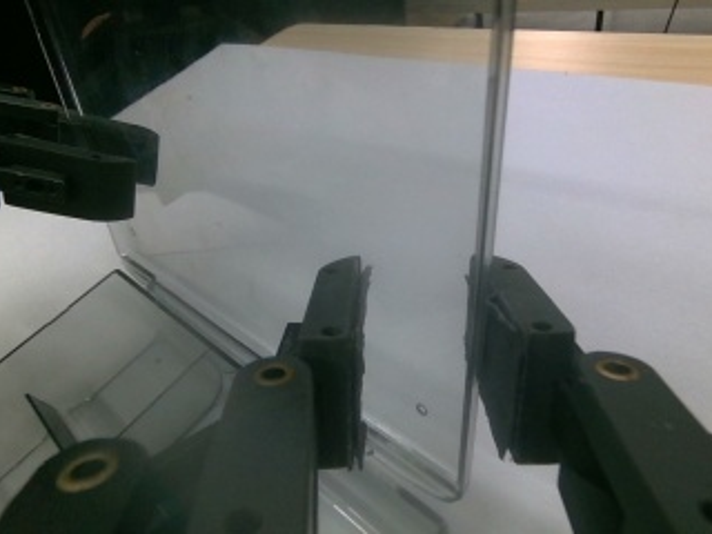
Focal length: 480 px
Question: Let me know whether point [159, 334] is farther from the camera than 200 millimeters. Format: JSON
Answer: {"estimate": true}

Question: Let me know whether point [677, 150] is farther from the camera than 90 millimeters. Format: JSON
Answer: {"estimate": true}

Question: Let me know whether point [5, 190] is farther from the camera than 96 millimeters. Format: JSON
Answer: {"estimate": true}

